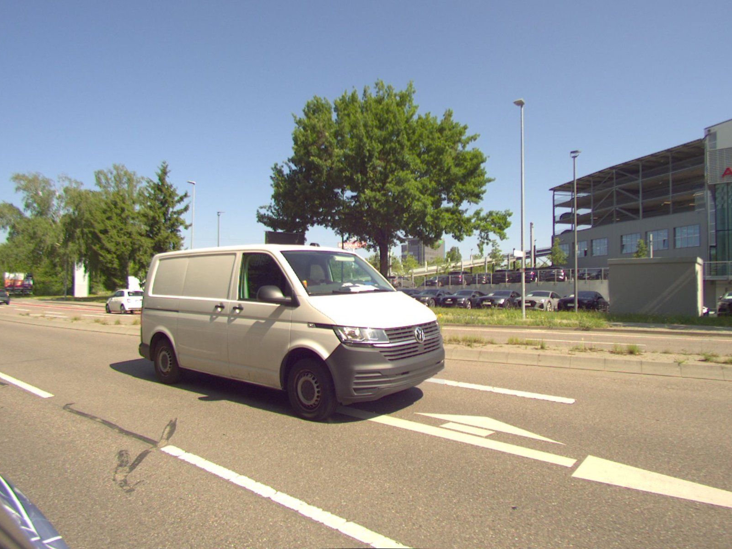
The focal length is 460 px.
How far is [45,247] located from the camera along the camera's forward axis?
6462 centimetres

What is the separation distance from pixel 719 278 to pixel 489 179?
1950cm

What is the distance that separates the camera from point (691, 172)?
2595 inches

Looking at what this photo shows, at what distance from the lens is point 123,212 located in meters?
50.5

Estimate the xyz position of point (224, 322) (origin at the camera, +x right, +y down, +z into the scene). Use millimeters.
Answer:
(-1741, 574, 5666)

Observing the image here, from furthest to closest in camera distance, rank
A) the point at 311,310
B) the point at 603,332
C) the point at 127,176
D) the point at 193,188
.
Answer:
the point at 127,176, the point at 193,188, the point at 603,332, the point at 311,310

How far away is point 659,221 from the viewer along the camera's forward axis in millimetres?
69371

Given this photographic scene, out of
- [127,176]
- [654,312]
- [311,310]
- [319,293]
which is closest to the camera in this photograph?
[311,310]

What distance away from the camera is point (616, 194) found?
78367 millimetres

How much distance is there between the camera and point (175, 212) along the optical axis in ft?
152

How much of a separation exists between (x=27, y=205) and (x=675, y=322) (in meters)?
80.3

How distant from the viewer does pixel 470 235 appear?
28.7m

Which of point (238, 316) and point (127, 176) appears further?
point (127, 176)

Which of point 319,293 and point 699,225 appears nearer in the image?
point 319,293

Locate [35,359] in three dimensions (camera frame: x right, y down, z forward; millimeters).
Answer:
(-6578, 1650, 9260)

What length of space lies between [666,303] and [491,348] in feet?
55.8

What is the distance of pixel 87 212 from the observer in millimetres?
51614

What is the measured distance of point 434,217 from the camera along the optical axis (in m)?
22.7

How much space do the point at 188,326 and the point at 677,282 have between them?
22.0 meters

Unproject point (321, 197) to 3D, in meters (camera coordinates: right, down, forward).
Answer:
(-2.89, -4.88, 30.02)

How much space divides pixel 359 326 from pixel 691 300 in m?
20.5

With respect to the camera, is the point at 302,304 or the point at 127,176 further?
the point at 127,176

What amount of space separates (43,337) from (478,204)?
22.7 m
